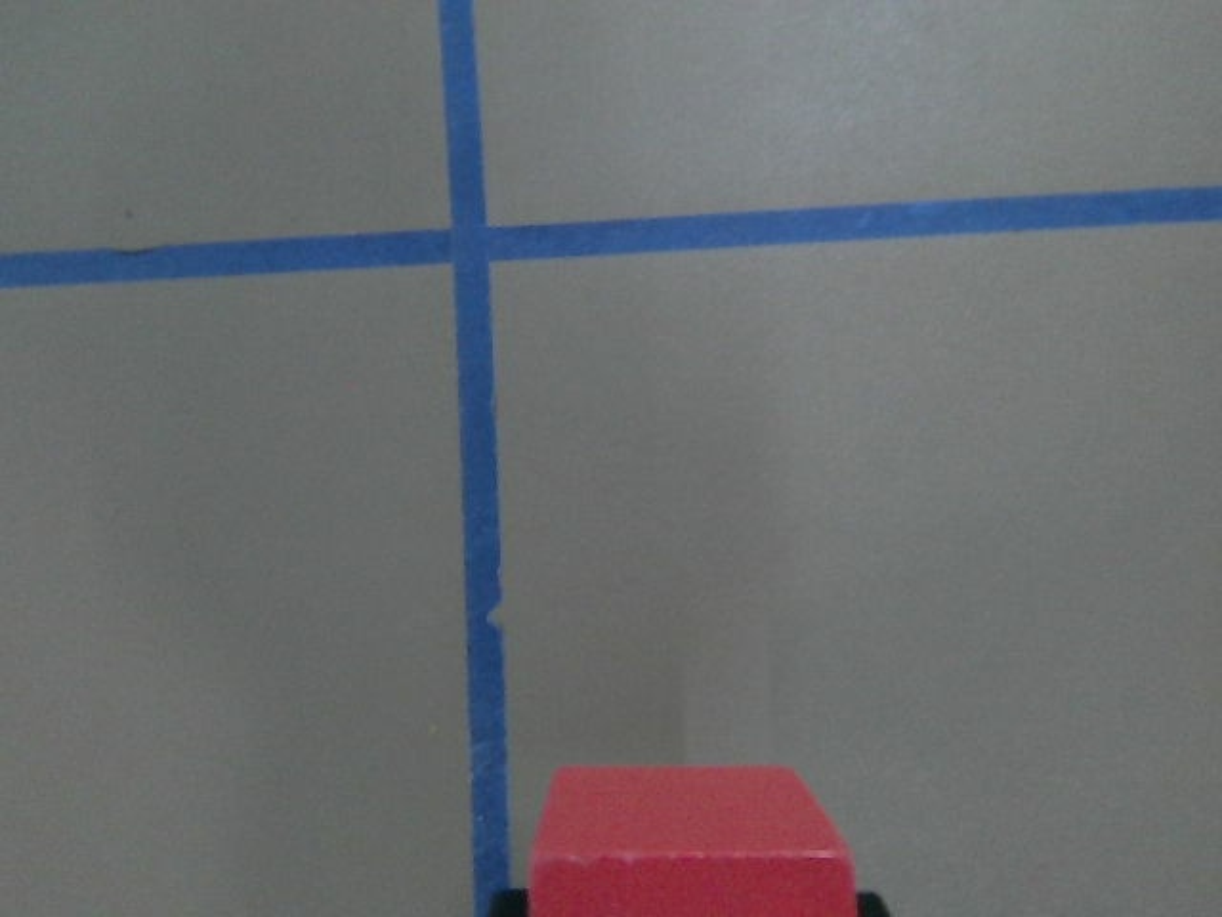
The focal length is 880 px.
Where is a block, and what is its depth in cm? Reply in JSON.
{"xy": [634, 841], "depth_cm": 14.4}
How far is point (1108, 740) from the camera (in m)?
0.230
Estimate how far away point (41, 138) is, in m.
0.254
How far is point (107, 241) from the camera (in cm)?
25.0
